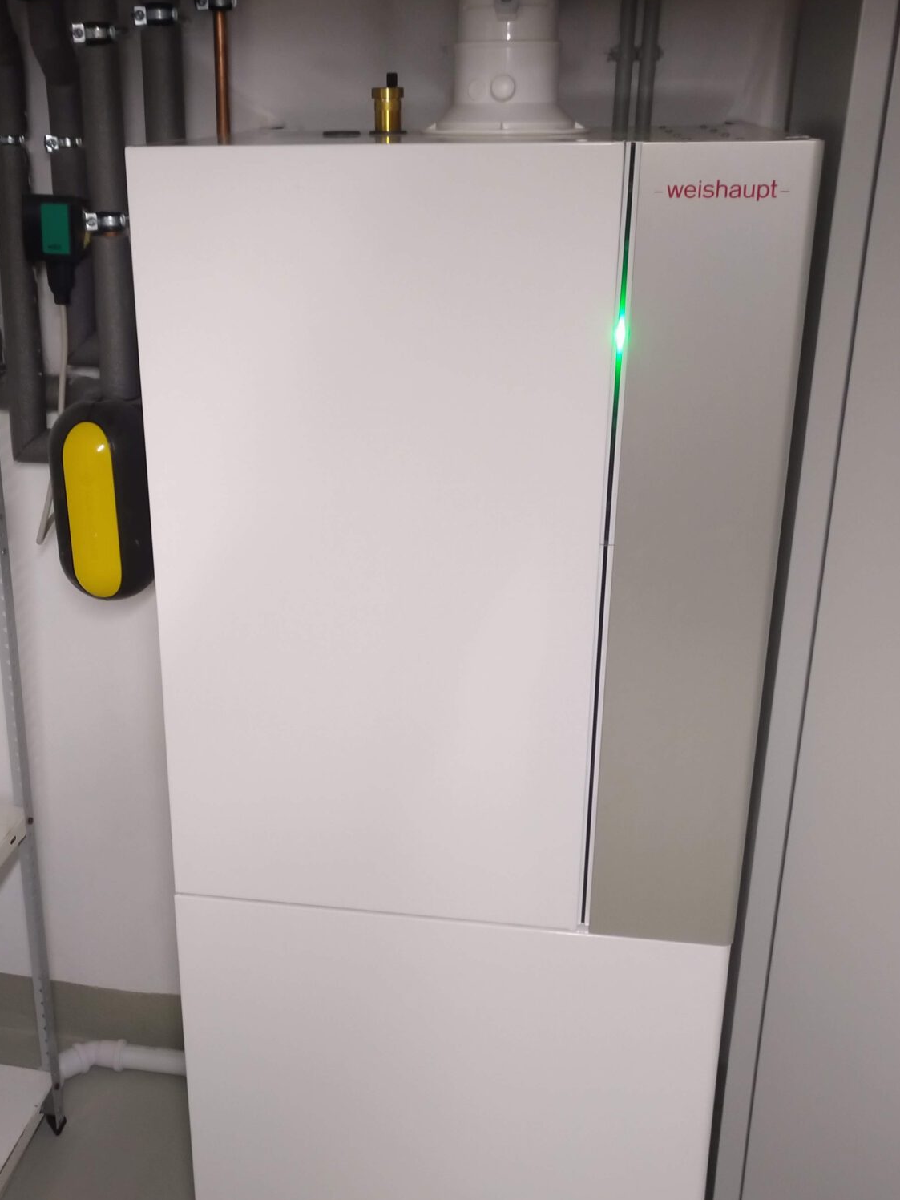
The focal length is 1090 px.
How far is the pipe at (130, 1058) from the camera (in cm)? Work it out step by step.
Endpoints: (59, 1061), (184, 1057)
Real span ~ 22.1 cm
Apparent span = sqrt((184 - 59)**2 + (1061 - 1057)**2) = 125 px
Depth = focal length * real span / apparent span = 1090 * 22.1 / 125 = 192.7 cm
